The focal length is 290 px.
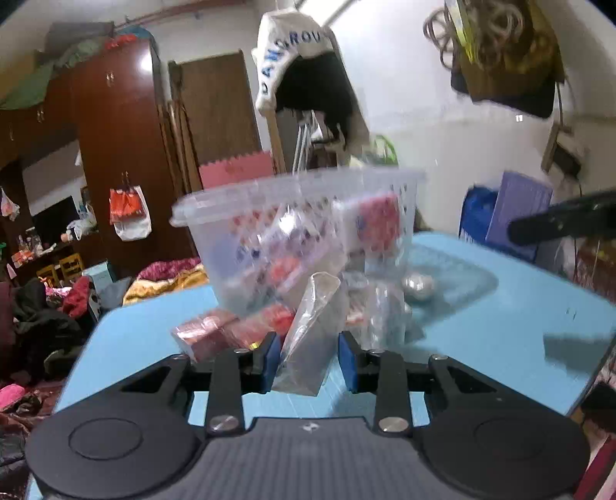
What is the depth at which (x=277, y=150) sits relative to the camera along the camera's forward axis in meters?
2.726

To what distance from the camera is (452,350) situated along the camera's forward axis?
8.19 inches

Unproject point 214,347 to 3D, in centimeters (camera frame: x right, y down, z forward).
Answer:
(-8.3, 6.5, 23.8)

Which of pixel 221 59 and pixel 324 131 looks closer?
pixel 324 131

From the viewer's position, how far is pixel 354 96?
1.226 meters

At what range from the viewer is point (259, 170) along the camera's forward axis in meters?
2.693

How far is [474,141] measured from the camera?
2.295 ft

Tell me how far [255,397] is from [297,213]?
16.4 cm

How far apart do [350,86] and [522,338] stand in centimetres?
142.4

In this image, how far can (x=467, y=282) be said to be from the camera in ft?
0.999

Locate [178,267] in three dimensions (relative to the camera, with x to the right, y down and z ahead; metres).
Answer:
(-0.577, -0.028, 1.192)

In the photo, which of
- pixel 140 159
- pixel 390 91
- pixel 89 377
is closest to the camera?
pixel 89 377

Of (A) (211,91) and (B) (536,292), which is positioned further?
(A) (211,91)

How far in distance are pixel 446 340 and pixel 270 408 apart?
15.2cm

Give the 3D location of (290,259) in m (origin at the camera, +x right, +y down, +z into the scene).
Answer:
(-0.017, -0.014, 0.280)

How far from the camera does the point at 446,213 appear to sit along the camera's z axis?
37.00 inches

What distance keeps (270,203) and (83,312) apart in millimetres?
916

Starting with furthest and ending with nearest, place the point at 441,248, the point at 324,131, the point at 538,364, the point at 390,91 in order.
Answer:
the point at 324,131
the point at 390,91
the point at 441,248
the point at 538,364

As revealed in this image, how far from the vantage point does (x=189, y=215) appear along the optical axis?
224mm

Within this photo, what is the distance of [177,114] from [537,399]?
9.755 ft

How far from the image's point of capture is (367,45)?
959 mm

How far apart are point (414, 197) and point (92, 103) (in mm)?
2677

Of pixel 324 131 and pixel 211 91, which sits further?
pixel 211 91
